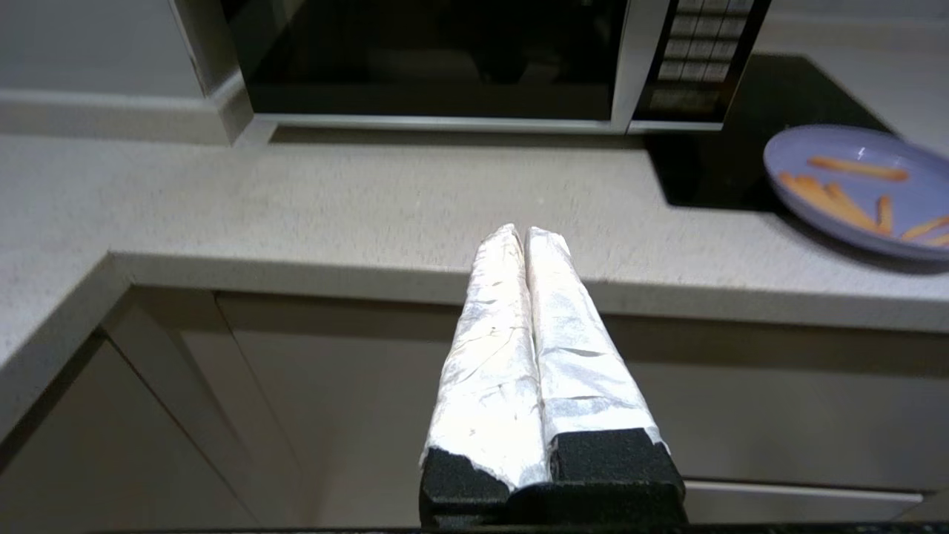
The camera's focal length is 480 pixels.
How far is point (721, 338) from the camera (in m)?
0.414
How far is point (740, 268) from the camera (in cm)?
38.1
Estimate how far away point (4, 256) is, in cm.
38.1
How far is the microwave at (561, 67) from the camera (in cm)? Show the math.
Real size: about 47.7 cm
Opposite edges: (240, 67), (744, 67)
Apparent size = 744 - 240 = 504 px
Depth = focal length * real size / apparent size = 480 * 47.7 / 504 = 45.4 cm
